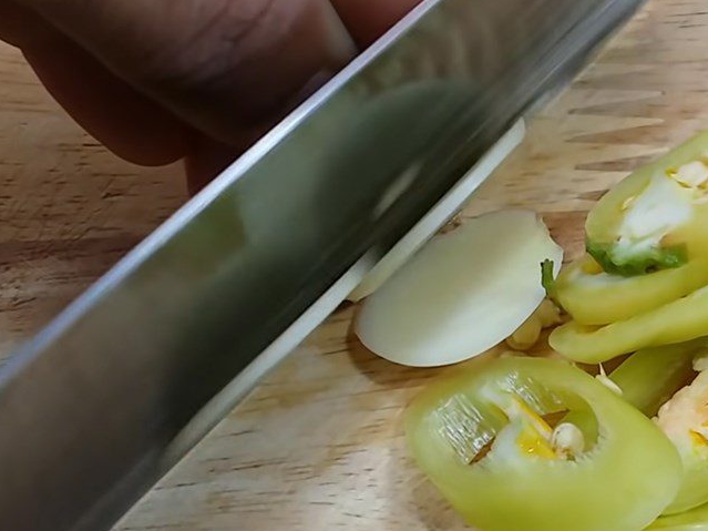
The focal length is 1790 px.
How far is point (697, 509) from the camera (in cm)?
19.3
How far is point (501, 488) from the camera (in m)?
0.190
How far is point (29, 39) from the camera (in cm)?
22.3
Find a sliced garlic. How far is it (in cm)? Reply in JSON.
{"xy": [460, 292], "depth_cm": 21.1}
